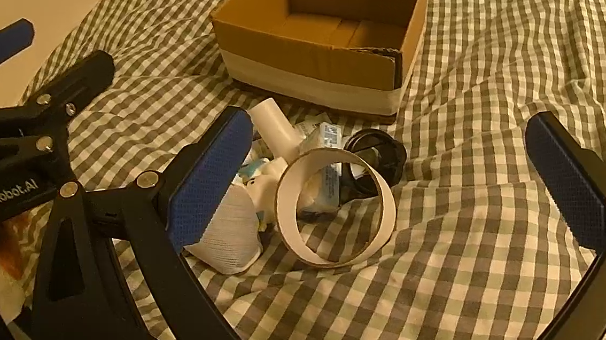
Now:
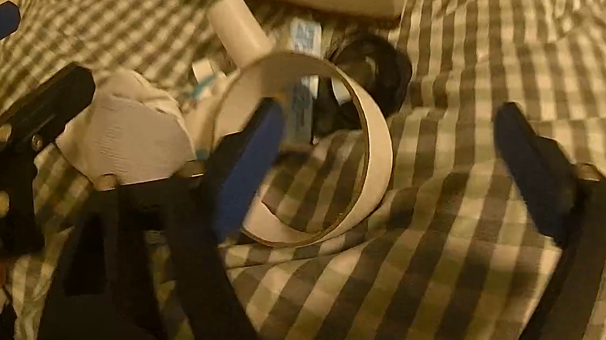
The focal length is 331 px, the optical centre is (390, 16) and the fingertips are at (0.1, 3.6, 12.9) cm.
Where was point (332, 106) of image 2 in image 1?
[350, 181]
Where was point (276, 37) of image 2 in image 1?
[303, 131]
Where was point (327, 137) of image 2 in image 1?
[347, 203]
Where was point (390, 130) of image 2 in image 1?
[393, 197]
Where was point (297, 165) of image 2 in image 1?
[328, 221]
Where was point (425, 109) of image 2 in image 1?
[416, 181]
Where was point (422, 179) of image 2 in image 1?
[414, 223]
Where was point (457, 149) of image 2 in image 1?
[437, 206]
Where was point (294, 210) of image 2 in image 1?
[329, 249]
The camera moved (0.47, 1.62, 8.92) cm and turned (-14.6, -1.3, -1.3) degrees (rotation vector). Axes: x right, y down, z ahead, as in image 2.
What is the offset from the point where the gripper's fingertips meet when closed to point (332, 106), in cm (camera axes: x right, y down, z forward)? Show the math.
In image 1: (350, 181)
Lens distortion: too large to triangulate
Depth by eye ≈ 19.3 cm
Right of the camera ≈ -3.5 cm
Down from the camera ≈ 5.5 cm
From the fingertips = (right, down, depth) - fingertips = (-3.5, 5.5, 19.3) - (0.1, 3.6, 12.9) = (-3.6, 1.9, 6.4) cm
Between the fingers? no
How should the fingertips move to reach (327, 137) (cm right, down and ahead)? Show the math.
In image 1: (347, 203)
Lens distortion: too large to triangulate
Depth by eye ≈ 18.9 cm
Right of the camera ≈ -3.9 cm
Down from the camera ≈ 7.4 cm
From the fingertips = (right, down, depth) - fingertips = (-3.9, 7.4, 18.9) - (0.1, 3.6, 12.9) = (-4.0, 3.8, 6.0) cm
Between the fingers? no
